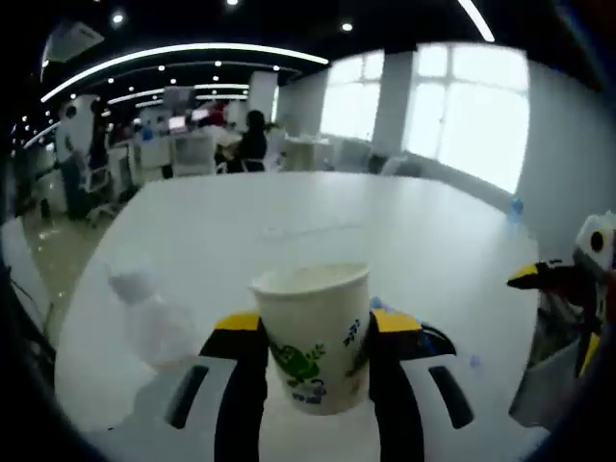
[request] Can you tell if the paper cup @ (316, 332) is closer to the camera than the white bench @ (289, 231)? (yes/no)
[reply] Yes
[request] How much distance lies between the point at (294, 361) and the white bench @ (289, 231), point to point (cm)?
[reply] 42 cm
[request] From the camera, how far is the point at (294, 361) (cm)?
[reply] 8 cm
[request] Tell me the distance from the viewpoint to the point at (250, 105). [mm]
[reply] 4506 mm
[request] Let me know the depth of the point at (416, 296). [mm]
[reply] 330 mm
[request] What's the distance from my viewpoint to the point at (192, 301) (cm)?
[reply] 25 cm
